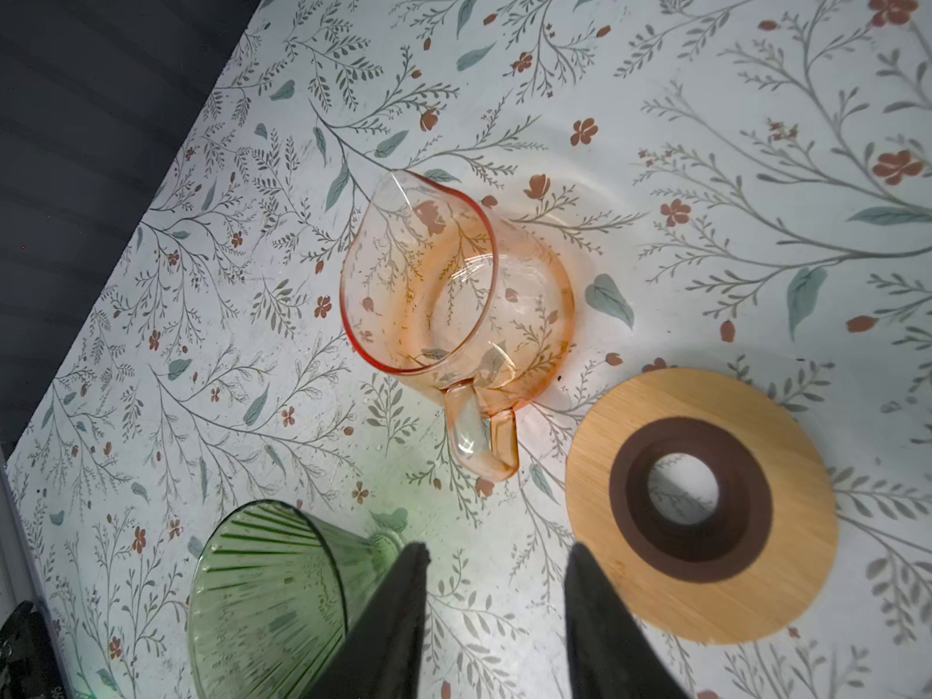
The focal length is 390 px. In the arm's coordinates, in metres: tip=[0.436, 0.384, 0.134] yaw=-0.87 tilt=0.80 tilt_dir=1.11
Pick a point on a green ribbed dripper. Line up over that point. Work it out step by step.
Green ribbed dripper: at (265, 593)
Spot straight below the gripper: (570, 509)
Gap right in the picture ≈ -0.157 m
Gap up in the picture ≈ -0.042 m
Picture right, in the arm's axes = (cos(yaw), sin(yaw)) = (cos(-0.87), sin(-0.87)) = (0.645, -0.764)
Picture up, in the arm's axes = (-sin(yaw), cos(yaw)) = (0.764, 0.645)
Move = gap right × picture right + gap up × picture up = -0.157 × (0.645, -0.764) + (-0.042) × (0.764, 0.645) = (-0.133, 0.093) m
Goal = tip + move = (0.436, 0.384) + (-0.133, 0.093) = (0.303, 0.477) m
Distance to move = √((-0.133)² + 0.093²) = 0.162 m
Already lined up (within 0.02 m)? 0.162 ≥ 0.02, so no
